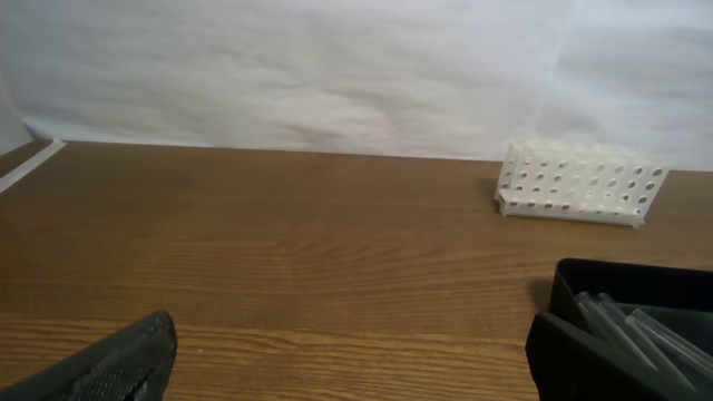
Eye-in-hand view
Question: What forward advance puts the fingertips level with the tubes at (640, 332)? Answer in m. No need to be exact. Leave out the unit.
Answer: 0.16

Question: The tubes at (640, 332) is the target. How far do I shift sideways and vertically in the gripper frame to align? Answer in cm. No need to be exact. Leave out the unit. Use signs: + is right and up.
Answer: [+24, -16]

